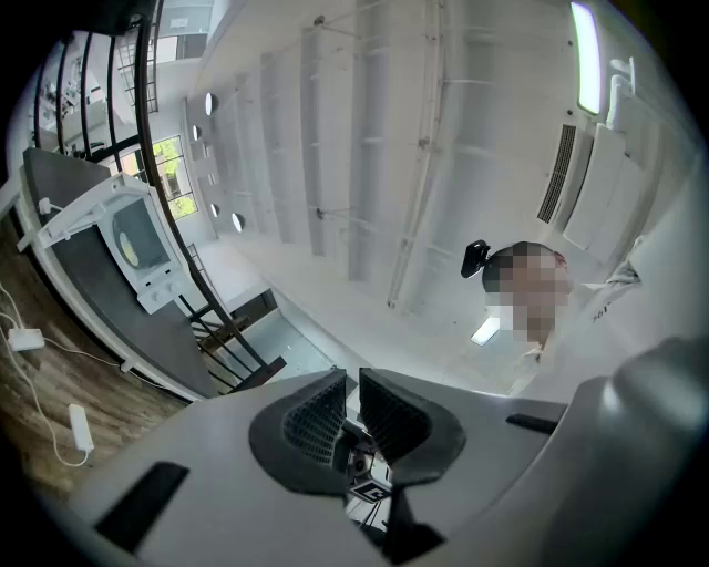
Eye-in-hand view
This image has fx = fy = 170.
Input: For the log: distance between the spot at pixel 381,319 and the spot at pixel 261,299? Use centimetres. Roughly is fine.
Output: 363 cm
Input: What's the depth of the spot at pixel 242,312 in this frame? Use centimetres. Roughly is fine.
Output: 421 cm
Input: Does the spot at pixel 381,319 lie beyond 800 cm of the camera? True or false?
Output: false
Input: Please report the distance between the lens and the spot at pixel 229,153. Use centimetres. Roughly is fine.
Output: 370 cm
